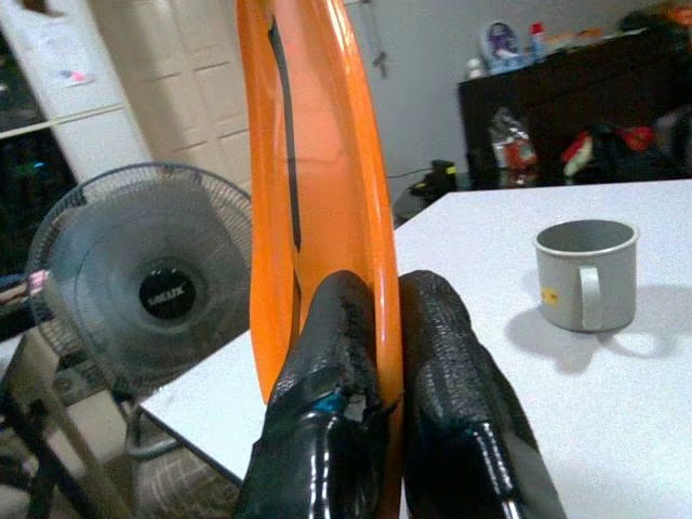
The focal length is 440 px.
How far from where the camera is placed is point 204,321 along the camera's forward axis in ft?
2.90

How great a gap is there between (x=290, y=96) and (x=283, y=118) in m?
0.01

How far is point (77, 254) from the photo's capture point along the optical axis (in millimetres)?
786

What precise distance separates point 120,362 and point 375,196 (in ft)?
2.92

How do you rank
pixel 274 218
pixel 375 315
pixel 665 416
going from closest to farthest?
pixel 375 315
pixel 274 218
pixel 665 416

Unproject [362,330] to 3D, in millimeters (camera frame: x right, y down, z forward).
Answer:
(3, 11, 69)

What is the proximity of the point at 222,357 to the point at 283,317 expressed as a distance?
0.41m

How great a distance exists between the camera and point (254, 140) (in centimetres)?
21.9

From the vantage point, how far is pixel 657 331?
0.38m

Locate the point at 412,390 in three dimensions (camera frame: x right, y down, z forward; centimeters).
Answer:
(1.0, 1.9, 6.3)

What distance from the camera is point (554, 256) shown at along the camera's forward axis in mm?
393

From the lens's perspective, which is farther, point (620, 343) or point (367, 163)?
point (620, 343)

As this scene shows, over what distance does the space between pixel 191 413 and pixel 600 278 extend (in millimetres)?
427

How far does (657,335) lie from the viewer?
375 millimetres

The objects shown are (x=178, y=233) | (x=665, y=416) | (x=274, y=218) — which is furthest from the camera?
(x=178, y=233)

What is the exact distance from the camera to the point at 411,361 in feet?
0.22

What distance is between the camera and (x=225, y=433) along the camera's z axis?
17.00 inches

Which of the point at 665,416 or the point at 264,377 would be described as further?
the point at 665,416

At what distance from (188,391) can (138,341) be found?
0.37m

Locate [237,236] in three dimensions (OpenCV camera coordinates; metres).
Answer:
(-0.220, -0.044, 0.901)

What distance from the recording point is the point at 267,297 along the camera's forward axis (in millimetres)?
231

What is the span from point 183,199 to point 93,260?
193 mm
